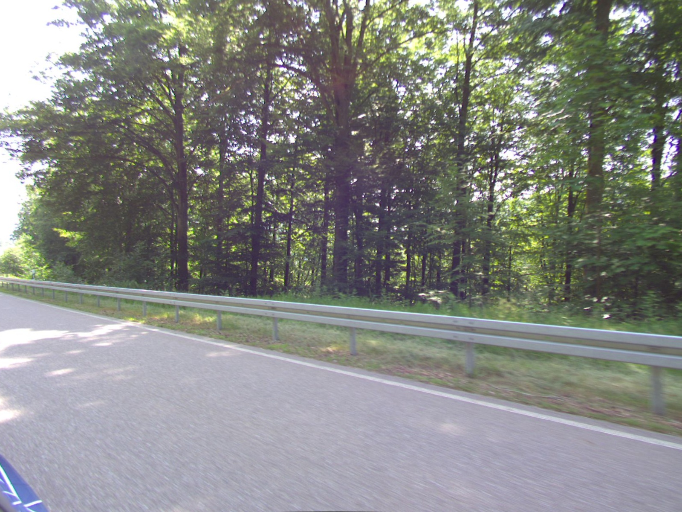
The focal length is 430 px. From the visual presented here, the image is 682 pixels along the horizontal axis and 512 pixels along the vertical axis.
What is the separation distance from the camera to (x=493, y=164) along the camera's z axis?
26043 mm

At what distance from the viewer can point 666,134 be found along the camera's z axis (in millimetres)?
9234

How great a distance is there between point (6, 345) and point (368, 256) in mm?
13702

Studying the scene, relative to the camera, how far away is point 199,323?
34.9 feet

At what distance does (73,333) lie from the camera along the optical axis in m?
9.38

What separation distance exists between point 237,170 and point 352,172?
740cm

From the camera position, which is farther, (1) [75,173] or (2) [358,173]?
(1) [75,173]

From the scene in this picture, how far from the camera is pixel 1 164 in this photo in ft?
86.9

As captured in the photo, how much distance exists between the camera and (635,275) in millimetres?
10650

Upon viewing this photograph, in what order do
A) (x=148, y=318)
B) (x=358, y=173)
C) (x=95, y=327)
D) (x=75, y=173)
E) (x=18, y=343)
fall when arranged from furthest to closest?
(x=75, y=173), (x=358, y=173), (x=148, y=318), (x=95, y=327), (x=18, y=343)

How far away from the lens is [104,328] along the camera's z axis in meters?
10.2

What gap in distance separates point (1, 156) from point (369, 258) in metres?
24.5

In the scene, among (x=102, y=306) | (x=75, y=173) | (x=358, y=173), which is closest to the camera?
(x=102, y=306)

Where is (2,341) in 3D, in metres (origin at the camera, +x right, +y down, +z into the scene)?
(-6.82, 1.67, 8.50)

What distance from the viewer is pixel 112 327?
1032 centimetres

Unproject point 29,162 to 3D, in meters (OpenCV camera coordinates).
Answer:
(-21.47, -6.28, 29.02)

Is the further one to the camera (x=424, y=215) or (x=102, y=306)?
(x=424, y=215)

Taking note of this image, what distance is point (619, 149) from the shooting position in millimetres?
9484

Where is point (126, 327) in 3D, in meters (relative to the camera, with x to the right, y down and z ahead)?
(-5.26, 1.69, 10.38)

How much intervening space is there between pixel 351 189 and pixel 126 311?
1158 centimetres

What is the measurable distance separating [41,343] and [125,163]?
102 ft

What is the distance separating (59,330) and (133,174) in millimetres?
31327
